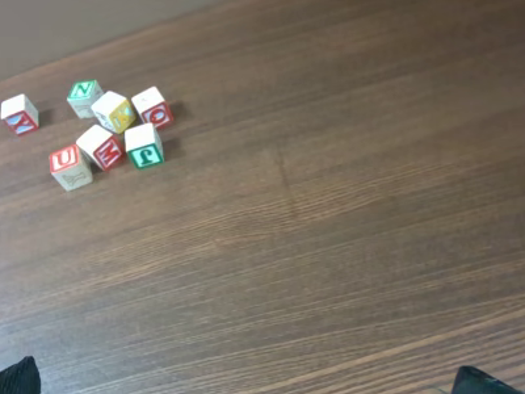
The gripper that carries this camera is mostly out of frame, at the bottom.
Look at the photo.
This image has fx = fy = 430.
the teal-printed wooden letter cube near 142,139 from gripper fingertips (centimetres) = 36.8
